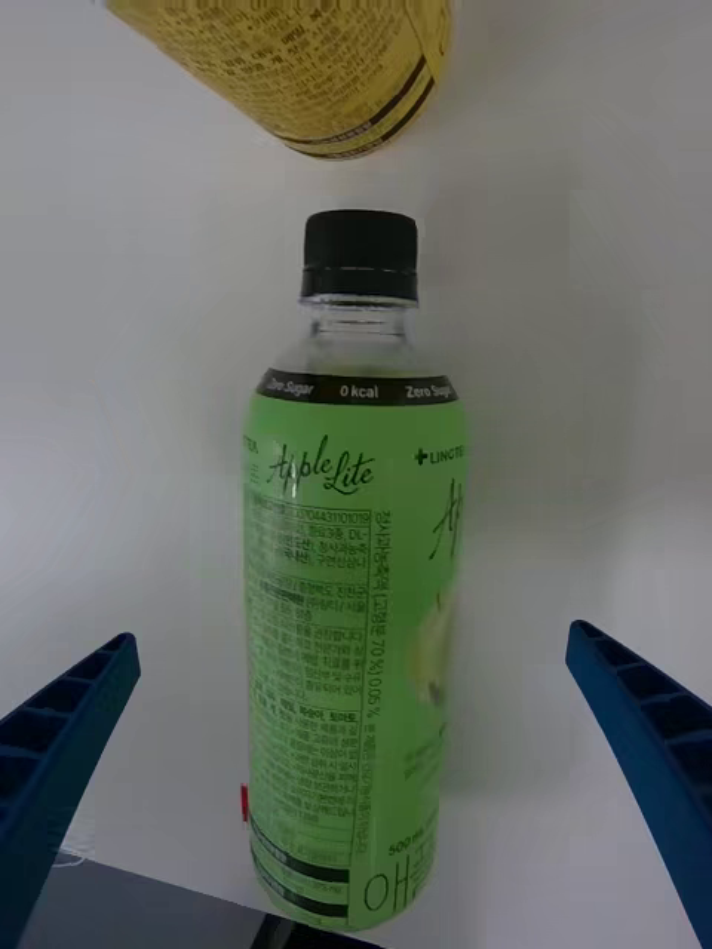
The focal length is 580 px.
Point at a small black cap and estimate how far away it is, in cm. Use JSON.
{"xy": [334, 252], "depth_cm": 14.3}
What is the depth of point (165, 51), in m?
0.112
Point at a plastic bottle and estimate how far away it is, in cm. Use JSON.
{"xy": [355, 476], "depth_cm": 13.7}
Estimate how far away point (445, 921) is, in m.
0.237
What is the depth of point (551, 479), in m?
0.186
